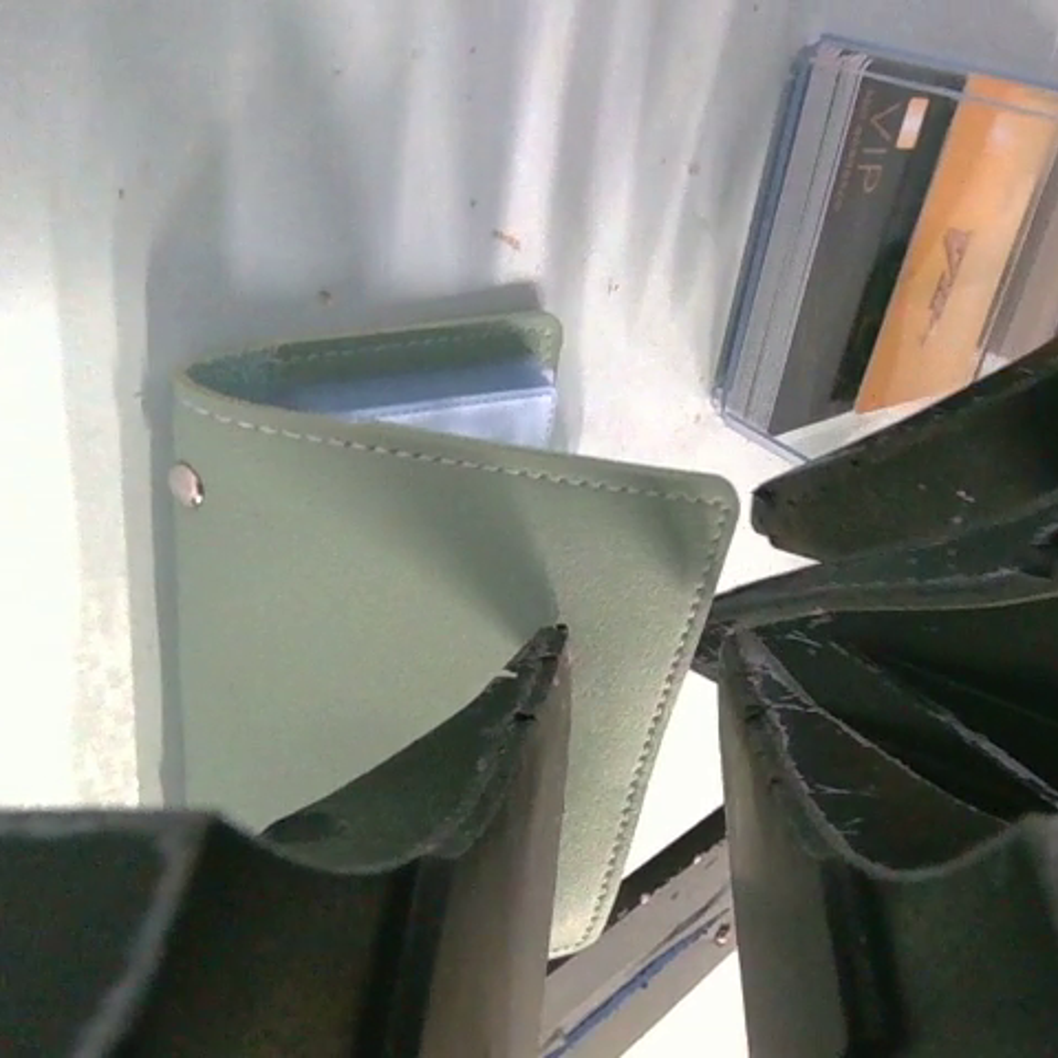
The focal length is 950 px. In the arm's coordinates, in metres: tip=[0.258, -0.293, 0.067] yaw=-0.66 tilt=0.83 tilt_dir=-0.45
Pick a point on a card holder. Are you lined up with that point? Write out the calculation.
Card holder: at (384, 541)
Spot straight below the gripper: (632, 643)
Gap right in the image ≈ -0.023 m
Gap up in the image ≈ 0.021 m
Image right, in the arm's axes = (cos(yaw), sin(yaw)) = (cos(-0.66), sin(-0.66)) = (0.790, -0.613)
Image up, in the arm's axes = (-sin(yaw), cos(yaw)) = (0.613, 0.790)
Move = gap right × image right + gap up × image up = -0.023 × (0.790, -0.613) + 0.021 × (0.613, 0.790) = (-0.005, 0.031) m
Goal = tip + move = (0.258, -0.293) + (-0.005, 0.031) = (0.253, -0.262) m
Distance to move = √((-0.005)² + 0.031²) = 0.031 m
Lined up (within 0.02 m)? 0.031 ≥ 0.02, so no
